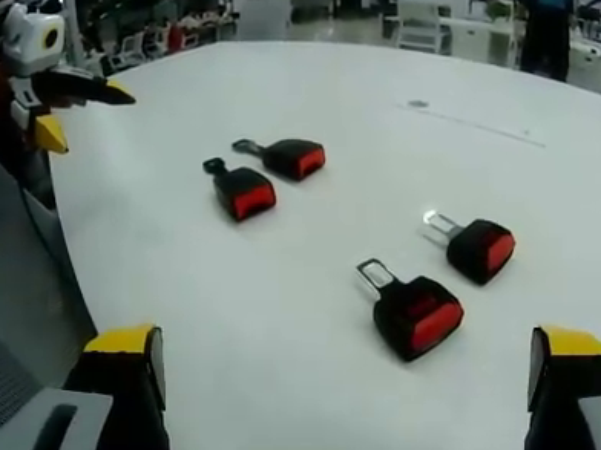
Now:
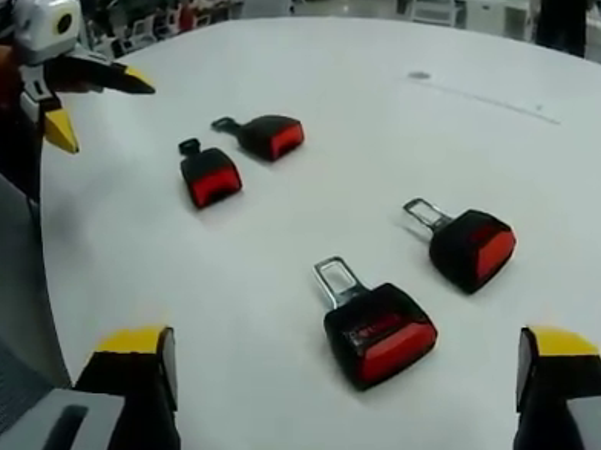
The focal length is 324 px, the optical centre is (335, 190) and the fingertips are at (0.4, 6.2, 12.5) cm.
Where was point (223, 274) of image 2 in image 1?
[271, 278]
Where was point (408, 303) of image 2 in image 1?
[441, 290]
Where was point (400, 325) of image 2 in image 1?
[437, 305]
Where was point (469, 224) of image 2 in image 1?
[478, 230]
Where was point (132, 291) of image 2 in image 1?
[181, 295]
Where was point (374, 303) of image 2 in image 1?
[415, 290]
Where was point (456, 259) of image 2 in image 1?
[469, 258]
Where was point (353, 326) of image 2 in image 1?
[401, 309]
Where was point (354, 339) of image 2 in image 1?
[401, 319]
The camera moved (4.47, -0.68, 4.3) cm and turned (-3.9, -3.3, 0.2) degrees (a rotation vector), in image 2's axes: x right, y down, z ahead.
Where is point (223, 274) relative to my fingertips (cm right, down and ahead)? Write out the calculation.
Match in image 1: (271, 278)
Lens distortion: too large to triangulate
Depth by eye ≈ 22.1 cm
Right of the camera ≈ -8.2 cm
Down from the camera ≈ 6.2 cm
Offset = (right, down, depth) - fingertips = (-8.2, 6.2, 22.1) - (0.4, 6.2, 12.5) = (-8.6, 0.0, 9.6) cm
Would the fingertips close on that exact spot? no
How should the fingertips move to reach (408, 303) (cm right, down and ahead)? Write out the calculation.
Match in image 1: (441, 290)
Lens distortion: too large to triangulate
Depth by eye ≈ 15.9 cm
Right of the camera ≈ 3.8 cm
Down from the camera ≈ 5.9 cm
Offset = (right, down, depth) - fingertips = (3.8, 5.9, 15.9) - (0.4, 6.2, 12.5) = (3.4, -0.3, 3.4) cm
Would the fingertips close on that exact spot? no
